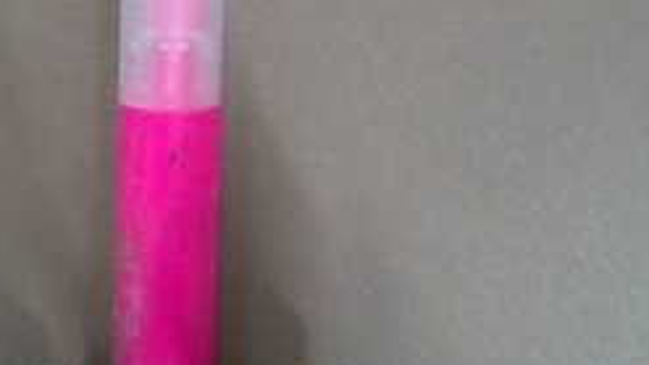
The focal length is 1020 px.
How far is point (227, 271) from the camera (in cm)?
15.8
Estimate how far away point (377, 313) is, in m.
0.16
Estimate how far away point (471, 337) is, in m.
0.16
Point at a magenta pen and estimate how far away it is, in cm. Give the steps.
Location: (164, 326)
Endpoints: (115, 274), (217, 277)
Span in pixels = sqrt((217 - 115)^2 + (277 - 274)^2) = 102 px
Real span ≈ 1.5 cm
Distance = focal length * real span / span in pixels = 1020 * 1.5 / 102 = 15.0 cm
